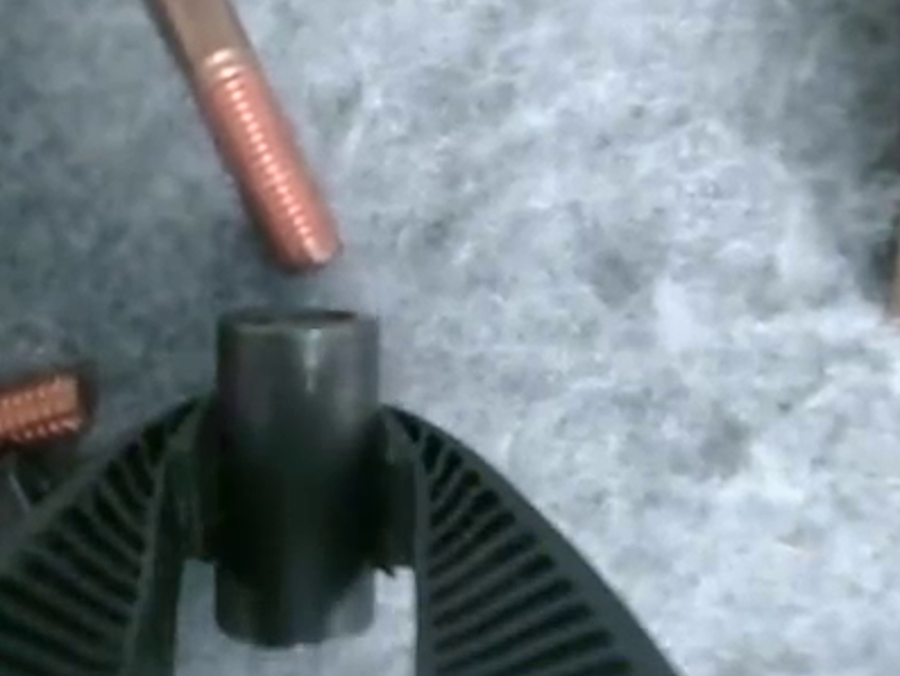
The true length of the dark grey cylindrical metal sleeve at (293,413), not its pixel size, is 1.4 inches.
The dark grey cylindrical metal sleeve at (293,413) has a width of 0.7 inches.
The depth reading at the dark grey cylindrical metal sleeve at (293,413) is 4.3 inches.
